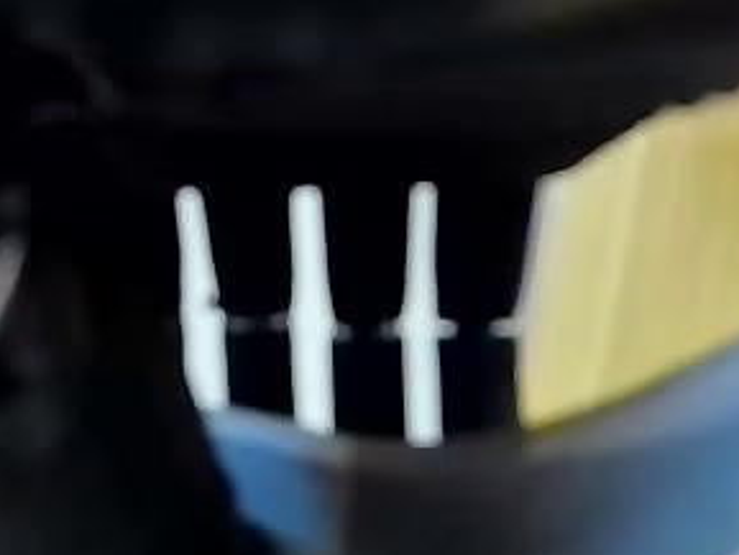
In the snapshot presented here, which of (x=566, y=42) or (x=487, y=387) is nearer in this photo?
(x=566, y=42)

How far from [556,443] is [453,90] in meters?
0.067

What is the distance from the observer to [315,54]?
0.053 metres

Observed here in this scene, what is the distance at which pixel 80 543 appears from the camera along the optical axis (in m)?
0.064

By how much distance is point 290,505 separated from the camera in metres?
0.106

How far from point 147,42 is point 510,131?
2.9cm

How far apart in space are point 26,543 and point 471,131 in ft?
0.162

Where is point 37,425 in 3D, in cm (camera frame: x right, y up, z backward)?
(-2.6, -1.1, -5.8)

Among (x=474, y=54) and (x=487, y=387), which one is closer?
(x=474, y=54)

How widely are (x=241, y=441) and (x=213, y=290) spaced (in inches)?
1.09

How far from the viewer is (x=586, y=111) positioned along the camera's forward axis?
0.062 metres

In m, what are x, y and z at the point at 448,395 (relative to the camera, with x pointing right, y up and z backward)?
(0.014, -0.021, -0.135)

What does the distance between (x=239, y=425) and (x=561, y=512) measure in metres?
0.048

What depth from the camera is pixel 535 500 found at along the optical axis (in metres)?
0.102

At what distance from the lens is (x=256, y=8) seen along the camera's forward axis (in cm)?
4.9

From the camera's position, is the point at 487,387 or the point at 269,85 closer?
the point at 269,85

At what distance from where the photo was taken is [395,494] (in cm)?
10.4

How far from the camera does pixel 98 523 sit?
64mm

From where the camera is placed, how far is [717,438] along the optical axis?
0.339ft

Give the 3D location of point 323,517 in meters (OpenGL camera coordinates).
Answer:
(-0.006, -0.033, -0.104)

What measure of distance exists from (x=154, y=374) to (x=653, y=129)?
223 millimetres
